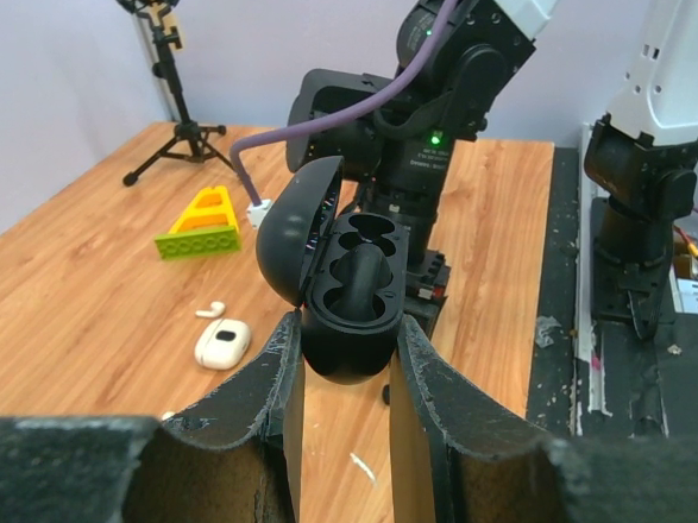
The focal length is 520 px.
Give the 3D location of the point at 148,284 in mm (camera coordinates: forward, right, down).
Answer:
(589, -229, 27)

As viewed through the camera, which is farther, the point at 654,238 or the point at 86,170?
the point at 86,170

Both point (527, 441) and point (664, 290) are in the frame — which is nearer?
point (527, 441)

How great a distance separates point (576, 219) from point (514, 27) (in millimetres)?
360

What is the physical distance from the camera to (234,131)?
891mm

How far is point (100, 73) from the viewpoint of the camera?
0.837 m

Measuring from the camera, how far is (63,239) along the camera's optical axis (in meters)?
0.682

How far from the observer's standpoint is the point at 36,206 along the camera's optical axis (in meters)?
0.759

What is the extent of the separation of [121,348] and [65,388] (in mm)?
59

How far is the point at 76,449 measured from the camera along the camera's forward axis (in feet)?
0.109

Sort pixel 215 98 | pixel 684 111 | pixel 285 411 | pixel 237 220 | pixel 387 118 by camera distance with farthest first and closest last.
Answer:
pixel 215 98 > pixel 237 220 > pixel 684 111 > pixel 387 118 > pixel 285 411

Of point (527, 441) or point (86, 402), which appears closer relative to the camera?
point (527, 441)

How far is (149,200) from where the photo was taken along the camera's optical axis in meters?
0.740

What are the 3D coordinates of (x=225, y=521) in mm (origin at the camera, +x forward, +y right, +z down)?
(55, -13, 28)

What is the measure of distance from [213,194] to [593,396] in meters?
0.521

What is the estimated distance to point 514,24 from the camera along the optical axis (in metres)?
0.312

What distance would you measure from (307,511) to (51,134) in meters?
0.683

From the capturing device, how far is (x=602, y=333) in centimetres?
46.0

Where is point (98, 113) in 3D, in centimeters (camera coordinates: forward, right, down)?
(84.4, -41.1, -24.2)

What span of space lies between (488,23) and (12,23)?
68.0 centimetres

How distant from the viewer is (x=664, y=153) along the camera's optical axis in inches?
16.61

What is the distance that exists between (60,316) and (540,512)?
2.035 feet

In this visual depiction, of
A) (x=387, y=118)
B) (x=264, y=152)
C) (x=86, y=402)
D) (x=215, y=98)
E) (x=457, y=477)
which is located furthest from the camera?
(x=215, y=98)
